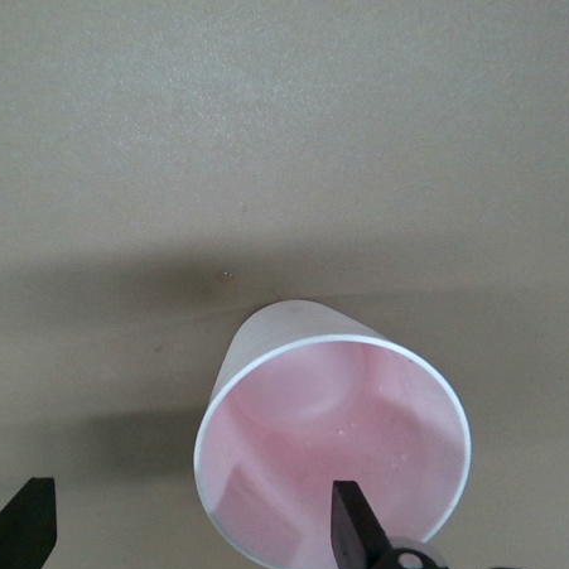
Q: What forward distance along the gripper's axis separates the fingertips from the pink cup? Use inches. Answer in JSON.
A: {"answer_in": 2.1}
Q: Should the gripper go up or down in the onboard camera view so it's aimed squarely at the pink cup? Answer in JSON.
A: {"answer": "up"}
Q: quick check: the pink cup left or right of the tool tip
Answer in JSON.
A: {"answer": "right"}
